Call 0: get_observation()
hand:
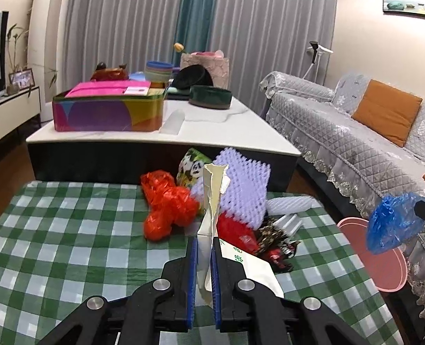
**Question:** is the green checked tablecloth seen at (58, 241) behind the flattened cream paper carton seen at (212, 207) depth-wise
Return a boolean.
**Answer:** true

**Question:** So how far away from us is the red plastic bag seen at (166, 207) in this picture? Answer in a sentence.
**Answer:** The distance from the camera to the red plastic bag seen at (166, 207) is 0.286 meters.

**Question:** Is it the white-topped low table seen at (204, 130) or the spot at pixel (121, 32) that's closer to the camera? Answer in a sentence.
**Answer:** Between the white-topped low table seen at (204, 130) and the spot at pixel (121, 32), the one that comes first in depth is the white-topped low table seen at (204, 130).

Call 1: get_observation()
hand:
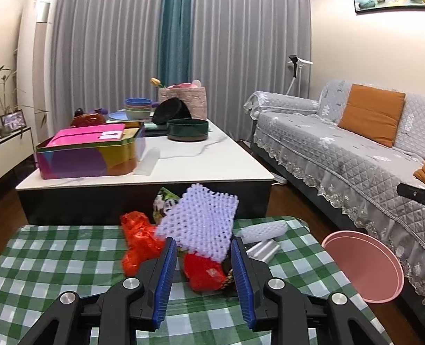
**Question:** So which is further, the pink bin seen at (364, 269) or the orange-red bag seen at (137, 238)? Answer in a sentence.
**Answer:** Comparing the pink bin seen at (364, 269) with the orange-red bag seen at (137, 238), the object at greater depth is the pink bin.

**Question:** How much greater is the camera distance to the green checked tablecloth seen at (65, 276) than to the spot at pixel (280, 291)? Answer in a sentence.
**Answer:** Measured from the camera, the green checked tablecloth seen at (65, 276) sits behind the spot at pixel (280, 291) by 0.197 meters.

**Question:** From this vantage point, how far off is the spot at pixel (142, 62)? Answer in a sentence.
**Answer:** Looking through the camera, the spot at pixel (142, 62) is about 1.862 meters away.

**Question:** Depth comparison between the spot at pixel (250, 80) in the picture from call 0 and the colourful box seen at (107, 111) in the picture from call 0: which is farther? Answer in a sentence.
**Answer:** Seen from the camera, of the spot at pixel (250, 80) in the picture from call 0 and the colourful box seen at (107, 111) in the picture from call 0 the further one is the spot at pixel (250, 80) in the picture from call 0.

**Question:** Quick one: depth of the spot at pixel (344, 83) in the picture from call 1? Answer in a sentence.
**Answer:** Looking through the camera, the spot at pixel (344, 83) in the picture from call 1 is about 1.526 meters away.

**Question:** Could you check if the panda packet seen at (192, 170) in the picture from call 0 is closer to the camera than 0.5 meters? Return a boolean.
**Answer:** true

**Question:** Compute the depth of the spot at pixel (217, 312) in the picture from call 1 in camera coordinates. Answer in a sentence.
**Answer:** The distance from the camera to the spot at pixel (217, 312) in the picture from call 1 comes out to 0.251 meters.

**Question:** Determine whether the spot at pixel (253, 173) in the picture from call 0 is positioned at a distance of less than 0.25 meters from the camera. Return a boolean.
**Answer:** false

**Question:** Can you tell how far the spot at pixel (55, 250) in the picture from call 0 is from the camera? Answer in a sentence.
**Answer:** The z-distance from the camera to the spot at pixel (55, 250) in the picture from call 0 is 0.238 meters.

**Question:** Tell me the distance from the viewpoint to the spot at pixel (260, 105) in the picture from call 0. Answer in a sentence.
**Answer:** Looking through the camera, the spot at pixel (260, 105) in the picture from call 0 is about 2.280 meters away.

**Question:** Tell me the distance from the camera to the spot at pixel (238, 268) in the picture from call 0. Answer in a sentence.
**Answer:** The distance from the camera to the spot at pixel (238, 268) in the picture from call 0 comes out to 0.086 meters.

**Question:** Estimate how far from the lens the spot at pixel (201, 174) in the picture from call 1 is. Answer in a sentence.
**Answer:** The spot at pixel (201, 174) in the picture from call 1 sits 0.439 meters from the camera.

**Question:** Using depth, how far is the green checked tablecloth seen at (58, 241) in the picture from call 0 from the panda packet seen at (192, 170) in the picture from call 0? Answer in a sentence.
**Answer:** The Euclidean distance from the green checked tablecloth seen at (58, 241) in the picture from call 0 to the panda packet seen at (192, 170) in the picture from call 0 measures 0.256 meters.

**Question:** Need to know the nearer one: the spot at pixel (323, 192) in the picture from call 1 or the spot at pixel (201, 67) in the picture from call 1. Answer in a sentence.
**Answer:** From the camera's viewpoint, the closer of the spot at pixel (323, 192) in the picture from call 1 and the spot at pixel (201, 67) in the picture from call 1 is the spot at pixel (323, 192) in the picture from call 1.

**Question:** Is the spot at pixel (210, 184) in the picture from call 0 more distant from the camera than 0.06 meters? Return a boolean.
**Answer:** true

